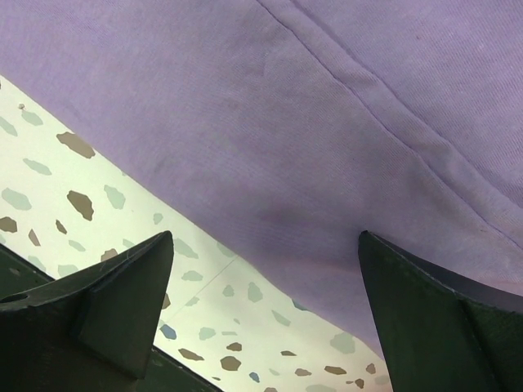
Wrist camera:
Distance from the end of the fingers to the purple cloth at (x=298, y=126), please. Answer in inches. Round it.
Distance is 2 inches.

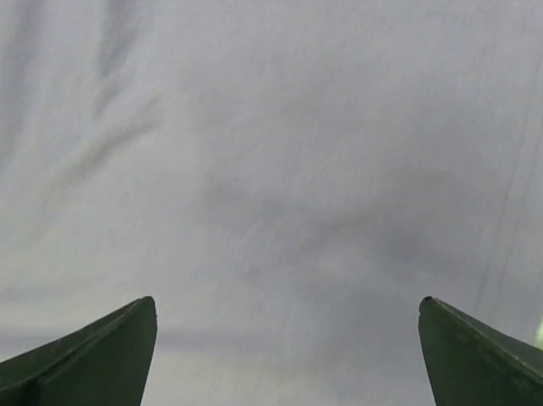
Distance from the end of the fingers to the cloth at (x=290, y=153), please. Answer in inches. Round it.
Distance is 4 inches.

